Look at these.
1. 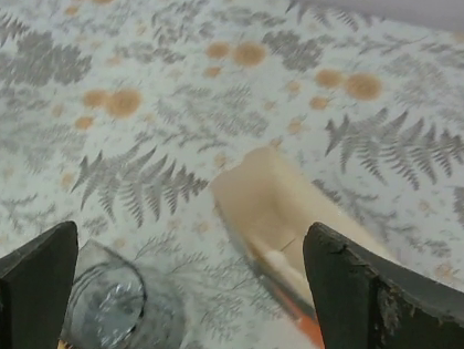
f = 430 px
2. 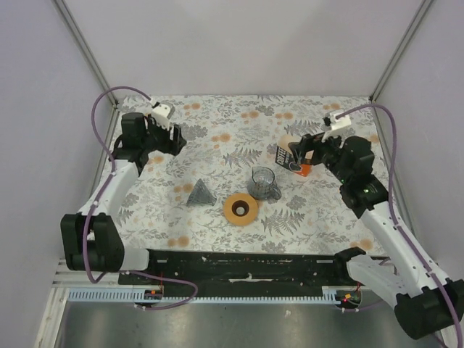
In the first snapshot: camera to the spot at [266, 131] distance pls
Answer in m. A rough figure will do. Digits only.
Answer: 0.50
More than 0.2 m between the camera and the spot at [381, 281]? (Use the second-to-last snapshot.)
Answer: No.
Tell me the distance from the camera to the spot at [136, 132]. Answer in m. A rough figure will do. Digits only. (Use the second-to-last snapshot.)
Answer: 0.51
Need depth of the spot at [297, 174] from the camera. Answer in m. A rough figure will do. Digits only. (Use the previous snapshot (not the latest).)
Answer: 0.32
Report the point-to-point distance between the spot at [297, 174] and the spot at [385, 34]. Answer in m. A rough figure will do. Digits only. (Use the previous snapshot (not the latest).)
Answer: 0.33
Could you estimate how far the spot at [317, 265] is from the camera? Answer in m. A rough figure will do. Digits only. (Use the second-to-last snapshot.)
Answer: 0.14
